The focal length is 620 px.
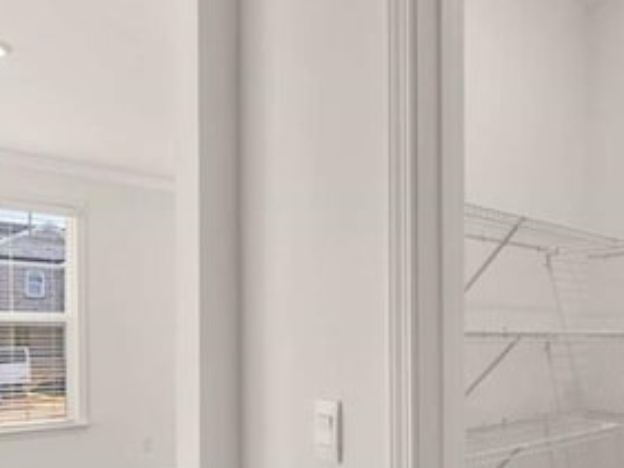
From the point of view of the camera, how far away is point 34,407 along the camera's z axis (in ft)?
16.2

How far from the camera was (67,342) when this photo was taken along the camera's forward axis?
512 centimetres

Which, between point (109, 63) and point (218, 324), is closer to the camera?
point (218, 324)

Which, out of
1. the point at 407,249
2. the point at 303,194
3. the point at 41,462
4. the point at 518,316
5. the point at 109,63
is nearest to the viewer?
the point at 407,249

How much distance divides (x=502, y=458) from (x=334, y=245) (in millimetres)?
1088

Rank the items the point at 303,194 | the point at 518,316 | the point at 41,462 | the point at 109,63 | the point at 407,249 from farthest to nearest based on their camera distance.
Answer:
the point at 41,462 > the point at 109,63 > the point at 518,316 > the point at 303,194 > the point at 407,249

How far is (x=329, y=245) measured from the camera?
47.9 inches

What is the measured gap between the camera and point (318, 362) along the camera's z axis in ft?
3.97

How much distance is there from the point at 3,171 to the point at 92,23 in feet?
7.97

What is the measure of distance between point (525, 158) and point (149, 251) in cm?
387

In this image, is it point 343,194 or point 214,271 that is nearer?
point 343,194

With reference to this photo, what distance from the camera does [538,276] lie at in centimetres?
232

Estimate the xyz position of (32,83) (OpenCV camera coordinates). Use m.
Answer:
(-1.44, -0.75, 3.65)

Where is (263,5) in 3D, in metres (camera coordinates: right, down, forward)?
(-0.09, -0.49, 1.48)

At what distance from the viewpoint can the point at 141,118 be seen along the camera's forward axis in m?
4.16

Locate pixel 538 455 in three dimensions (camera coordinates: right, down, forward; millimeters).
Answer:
(863, 844, 2173)

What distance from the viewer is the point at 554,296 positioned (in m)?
2.37

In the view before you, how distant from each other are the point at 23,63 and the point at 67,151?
160cm

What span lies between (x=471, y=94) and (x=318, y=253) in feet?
3.97

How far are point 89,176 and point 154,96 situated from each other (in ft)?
5.83

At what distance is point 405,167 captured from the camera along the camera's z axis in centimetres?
107

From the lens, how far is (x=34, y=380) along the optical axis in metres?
4.98

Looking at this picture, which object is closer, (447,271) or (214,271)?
(447,271)
